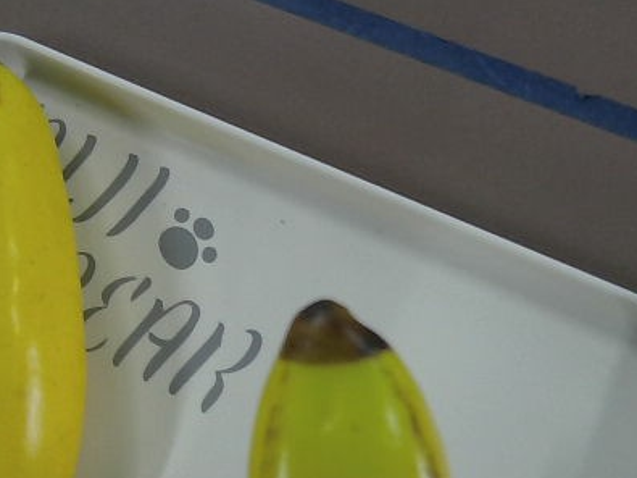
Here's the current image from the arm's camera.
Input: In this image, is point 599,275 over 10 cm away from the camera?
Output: yes
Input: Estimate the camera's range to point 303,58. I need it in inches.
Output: around 9.8 in
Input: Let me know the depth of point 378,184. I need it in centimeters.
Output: around 24.0 cm
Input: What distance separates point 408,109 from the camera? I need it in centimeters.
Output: around 24.3 cm
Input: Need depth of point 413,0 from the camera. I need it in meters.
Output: around 0.249 m
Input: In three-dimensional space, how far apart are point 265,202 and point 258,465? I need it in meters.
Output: around 0.118 m
